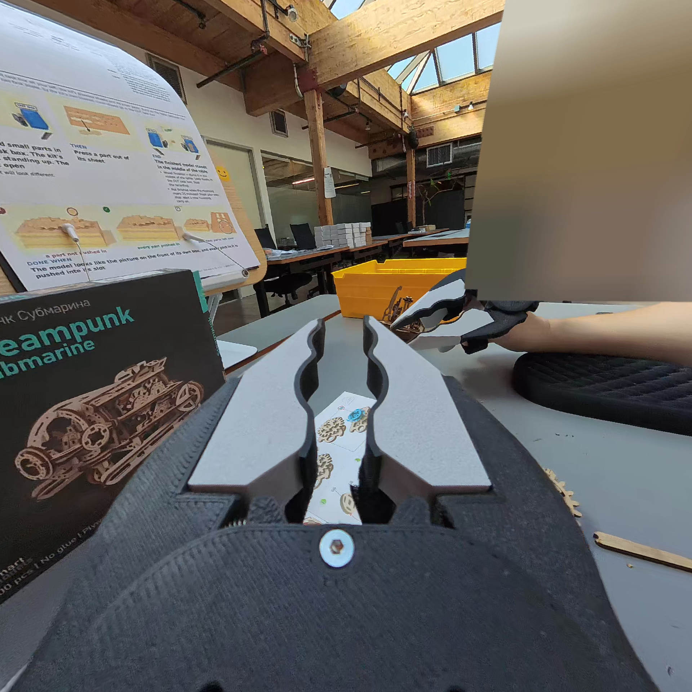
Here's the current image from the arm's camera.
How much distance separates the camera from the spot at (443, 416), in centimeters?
about 8.0 cm
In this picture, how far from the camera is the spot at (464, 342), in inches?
about 13.5 in
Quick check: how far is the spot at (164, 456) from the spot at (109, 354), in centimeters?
about 18.4 cm
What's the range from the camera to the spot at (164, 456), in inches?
about 2.8 in
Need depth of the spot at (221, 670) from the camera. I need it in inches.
about 1.5 in
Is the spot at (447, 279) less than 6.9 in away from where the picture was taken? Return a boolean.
false
